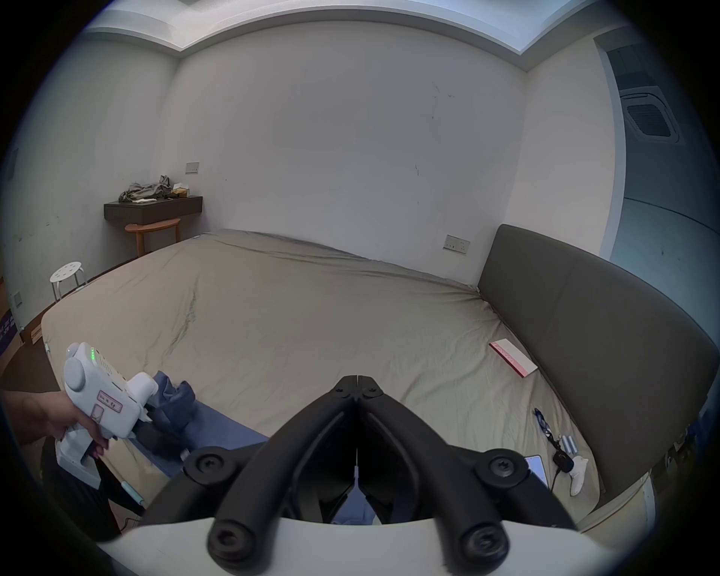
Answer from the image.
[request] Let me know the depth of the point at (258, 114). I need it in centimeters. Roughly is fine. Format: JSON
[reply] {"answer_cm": 109}
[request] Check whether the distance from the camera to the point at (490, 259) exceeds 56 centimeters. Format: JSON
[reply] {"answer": true}
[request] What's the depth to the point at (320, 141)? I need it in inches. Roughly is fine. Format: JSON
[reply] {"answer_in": 46}
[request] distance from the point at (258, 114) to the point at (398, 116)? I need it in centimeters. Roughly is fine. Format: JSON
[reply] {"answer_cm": 99}
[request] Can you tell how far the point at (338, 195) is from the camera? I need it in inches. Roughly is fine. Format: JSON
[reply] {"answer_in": 51}
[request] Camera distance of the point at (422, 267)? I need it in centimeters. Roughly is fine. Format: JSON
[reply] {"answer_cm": 143}
